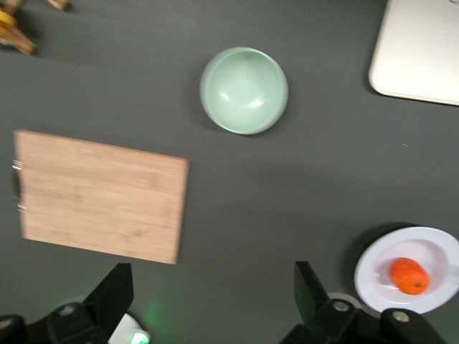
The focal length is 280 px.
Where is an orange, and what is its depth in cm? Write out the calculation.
Location: (409, 276)
Edge pixels: (398, 287), (420, 265)
Apparent size = √((420 - 398)² + (287 - 265)²) = 31 px
Real size ≈ 6.5 cm
Depth = focal length × real size / apparent size = 280 × 6.5 / 31 = 58.7 cm
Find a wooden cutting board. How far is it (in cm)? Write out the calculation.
Location: (93, 196)
Edge pixels: (20, 183), (182, 212)
Apparent size = √((182 - 20)² + (212 - 183)²) = 165 px
Real size ≈ 33.8 cm
Depth = focal length × real size / apparent size = 280 × 33.8 / 165 = 57.4 cm
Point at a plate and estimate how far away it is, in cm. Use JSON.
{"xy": [426, 245], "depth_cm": 56.8}
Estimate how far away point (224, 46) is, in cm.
48.5
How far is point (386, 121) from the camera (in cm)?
51.3
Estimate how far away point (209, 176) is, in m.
0.557
